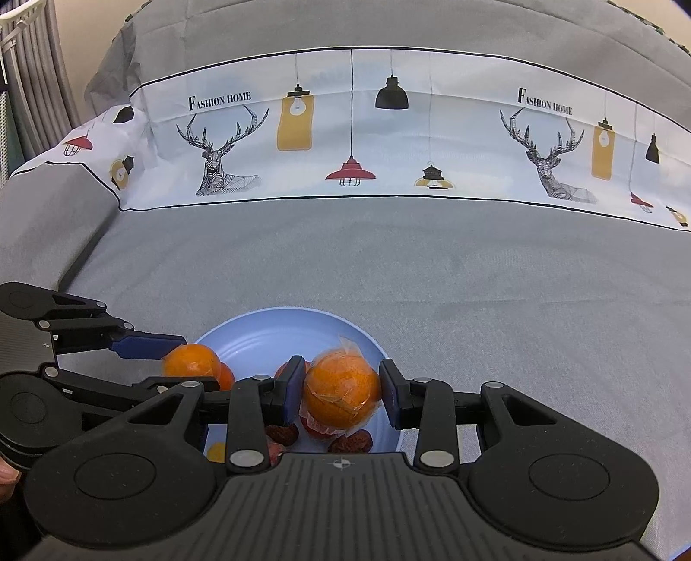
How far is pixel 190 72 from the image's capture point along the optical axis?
1.519 ft

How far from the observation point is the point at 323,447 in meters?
0.223

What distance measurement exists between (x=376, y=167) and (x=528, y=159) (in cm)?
29.1

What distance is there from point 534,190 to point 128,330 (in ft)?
1.920

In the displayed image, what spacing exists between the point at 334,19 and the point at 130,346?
1.874 feet

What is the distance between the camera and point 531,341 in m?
0.275

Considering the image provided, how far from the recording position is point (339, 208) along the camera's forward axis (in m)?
0.448

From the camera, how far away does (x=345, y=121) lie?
1.636 feet

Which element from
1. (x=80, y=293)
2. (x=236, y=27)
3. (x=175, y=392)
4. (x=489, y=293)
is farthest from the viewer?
(x=236, y=27)

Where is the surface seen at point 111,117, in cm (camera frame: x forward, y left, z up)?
(49.7, 51.1, 38.0)

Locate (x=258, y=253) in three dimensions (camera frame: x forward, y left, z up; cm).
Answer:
(39.2, 10.7, 4.5)

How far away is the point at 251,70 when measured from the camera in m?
0.472

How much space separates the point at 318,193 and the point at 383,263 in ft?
0.619

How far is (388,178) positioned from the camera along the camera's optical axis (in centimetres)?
49.9

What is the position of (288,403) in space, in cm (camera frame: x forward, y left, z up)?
(9.8, 1.8, -3.6)

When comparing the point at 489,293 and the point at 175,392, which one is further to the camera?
the point at 489,293

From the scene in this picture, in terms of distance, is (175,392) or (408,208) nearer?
(175,392)

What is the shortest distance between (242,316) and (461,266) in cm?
24.3

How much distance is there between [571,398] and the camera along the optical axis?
22.6cm

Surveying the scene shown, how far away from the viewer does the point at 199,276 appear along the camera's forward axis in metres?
0.370

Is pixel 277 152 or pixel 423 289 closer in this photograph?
pixel 423 289

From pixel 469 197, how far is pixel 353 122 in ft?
0.760

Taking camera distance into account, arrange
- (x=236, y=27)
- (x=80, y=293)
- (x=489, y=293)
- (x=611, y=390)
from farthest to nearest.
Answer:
1. (x=236, y=27)
2. (x=80, y=293)
3. (x=489, y=293)
4. (x=611, y=390)
